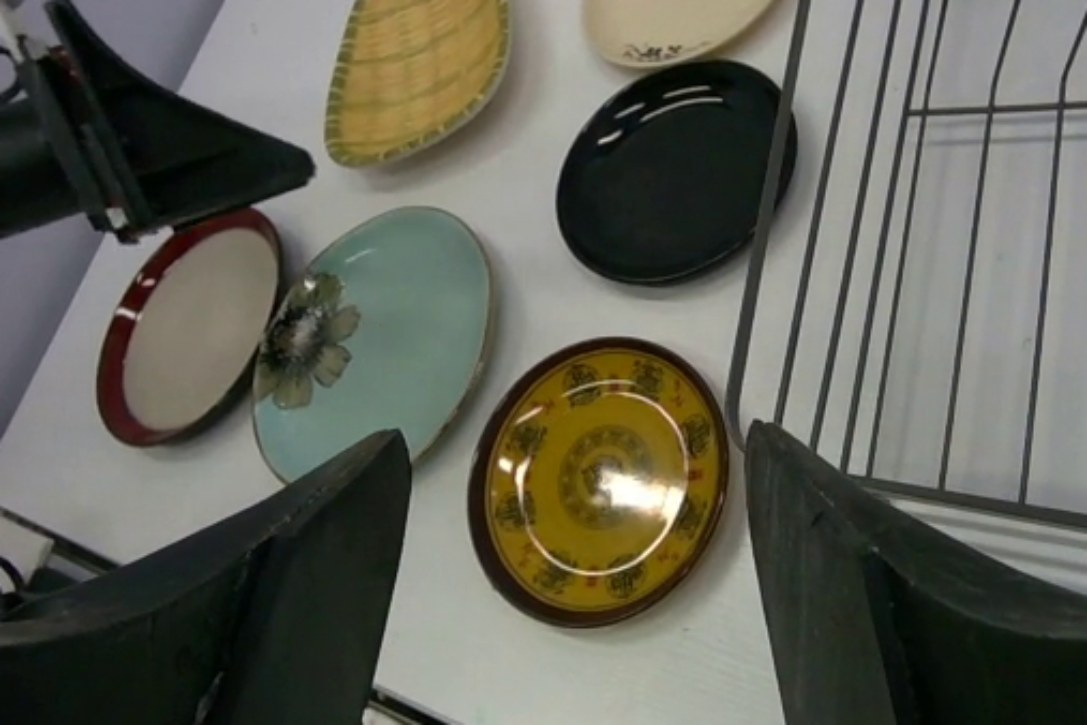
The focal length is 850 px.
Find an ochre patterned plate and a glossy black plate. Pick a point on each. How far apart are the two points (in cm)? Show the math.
Ochre patterned plate: pixel (599, 464), depth ≈ 45.0 cm
Glossy black plate: pixel (661, 179), depth ≈ 50.5 cm
Offset across the image ≈ 16.5 cm
Depth offset = 50.5 - 45.0 = 5.5 cm
Straight-line distance = sqrt(offset across the image^2 + depth offset^2) = sqrt(16.5^2 + 5.5^2) = 17.4 cm
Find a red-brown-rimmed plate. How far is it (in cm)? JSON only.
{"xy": [189, 320], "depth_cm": 68.0}
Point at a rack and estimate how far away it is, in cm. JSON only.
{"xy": [1028, 318], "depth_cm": 37.6}
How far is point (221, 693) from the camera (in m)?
0.076
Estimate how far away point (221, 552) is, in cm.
8.8
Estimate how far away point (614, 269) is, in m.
0.484
